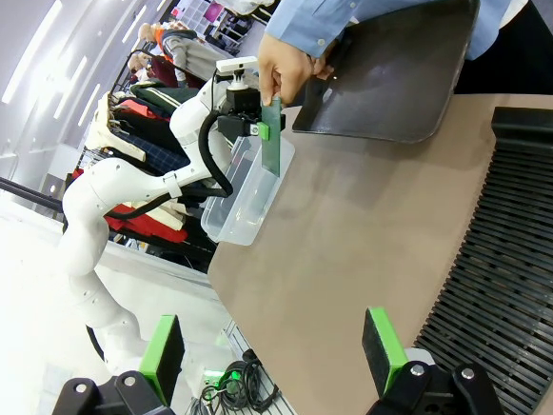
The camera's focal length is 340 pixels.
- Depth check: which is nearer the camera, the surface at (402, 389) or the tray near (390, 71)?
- In the depth comparison of the surface at (402, 389) and the tray near (390, 71), the closer one is the surface at (402, 389).
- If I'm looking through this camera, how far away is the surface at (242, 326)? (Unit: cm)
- The photo places the surface at (242, 326) at a depth of 77.8 cm.
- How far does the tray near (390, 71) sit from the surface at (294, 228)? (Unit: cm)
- A string stretched from the surface at (294, 228) to the tray near (390, 71) would measure 38.5 cm.
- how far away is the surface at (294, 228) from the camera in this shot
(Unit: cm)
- The distance between the lens and the surface at (294, 228) is 75.4 cm.
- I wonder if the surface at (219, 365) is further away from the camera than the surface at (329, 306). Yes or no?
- Yes
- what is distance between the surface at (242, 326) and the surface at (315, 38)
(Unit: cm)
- Between the surface at (242, 326) and the surface at (315, 38), the distance is 63.1 cm.
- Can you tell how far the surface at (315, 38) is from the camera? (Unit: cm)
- The camera is separated from the surface at (315, 38) by 47.3 cm.
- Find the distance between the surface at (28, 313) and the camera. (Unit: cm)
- The range from the camera to the surface at (28, 313) is 100.7 cm.
